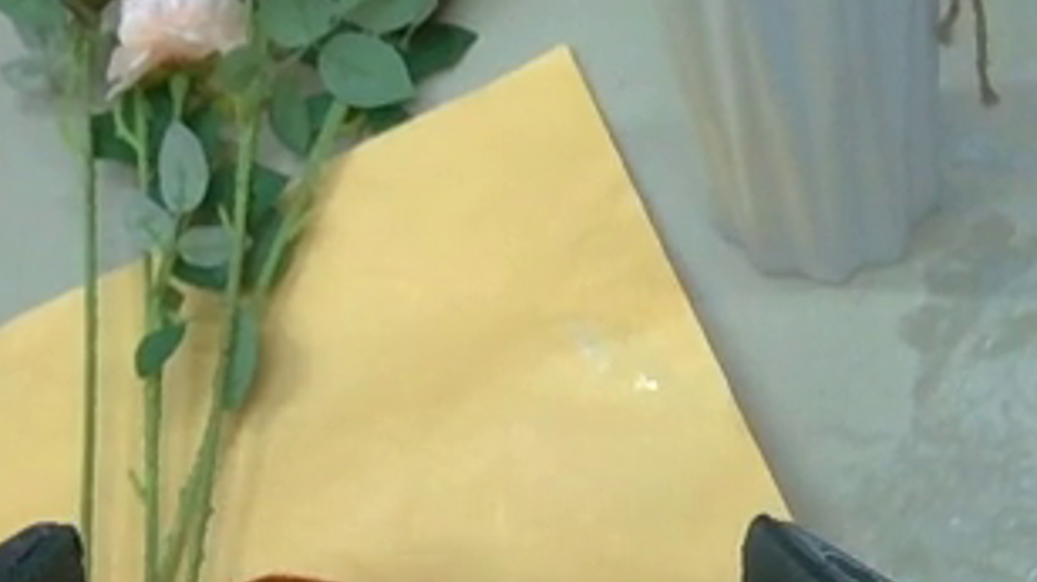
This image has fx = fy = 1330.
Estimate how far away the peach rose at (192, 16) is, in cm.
57.6
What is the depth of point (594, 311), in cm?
50.2
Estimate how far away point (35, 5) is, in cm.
59.6
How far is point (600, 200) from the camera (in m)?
0.519
